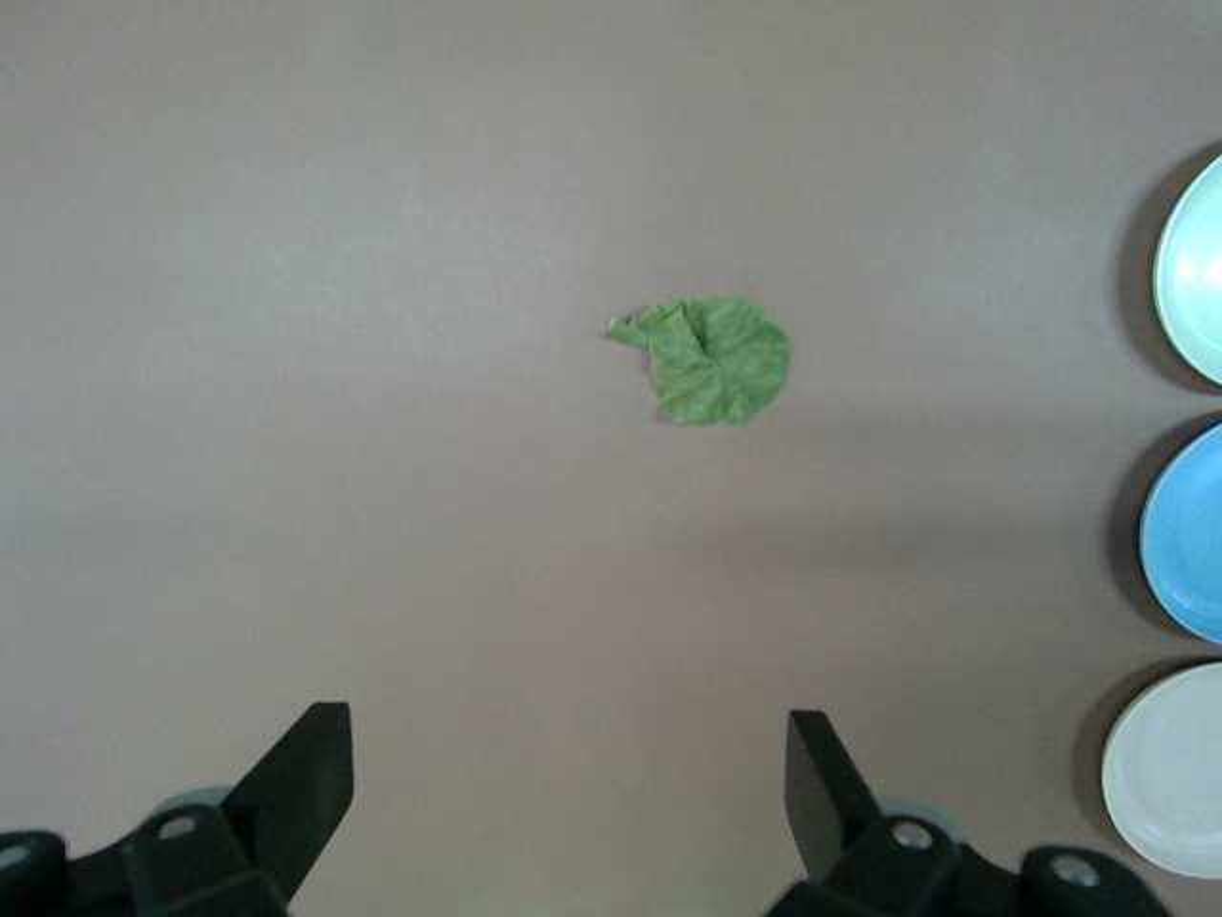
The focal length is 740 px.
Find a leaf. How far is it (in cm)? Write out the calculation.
Location: (718, 352)
Edge pixels: (672, 300), (756, 414)
Apparent size = sqrt((756 - 672)**2 + (414 - 300)**2) = 142 px
Physical size ~ 11.4 cm
Distance from the camera = focal length * physical size / apparent size = 740 * 11.4 / 142 = 59.4 cm
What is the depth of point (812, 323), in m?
0.592
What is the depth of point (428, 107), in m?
0.578
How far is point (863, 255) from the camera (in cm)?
58.2
